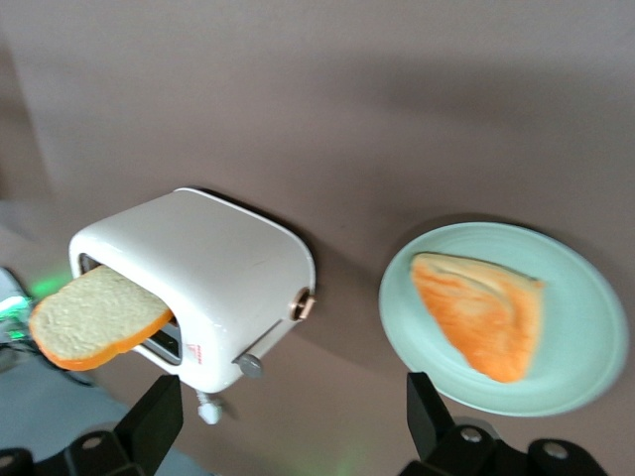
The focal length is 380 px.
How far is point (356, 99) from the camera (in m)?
0.347
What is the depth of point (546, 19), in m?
0.259
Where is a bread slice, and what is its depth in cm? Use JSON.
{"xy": [98, 317], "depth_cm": 33.9}
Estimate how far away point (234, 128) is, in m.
0.431
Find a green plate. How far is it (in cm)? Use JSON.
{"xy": [576, 297], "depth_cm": 30.6}
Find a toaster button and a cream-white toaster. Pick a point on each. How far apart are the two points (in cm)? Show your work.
Toaster button: pixel (250, 366), depth: about 33.6 cm
Cream-white toaster: pixel (219, 269), depth: about 35.1 cm
Gap in the image plane: about 9.0 cm
Depth gap = 35.1 - 33.6 = 1.5 cm
Distance = sqrt(gap in the image plane^2 + depth gap^2) = sqrt(9.0^2 + 1.5^2) = 9.1 cm
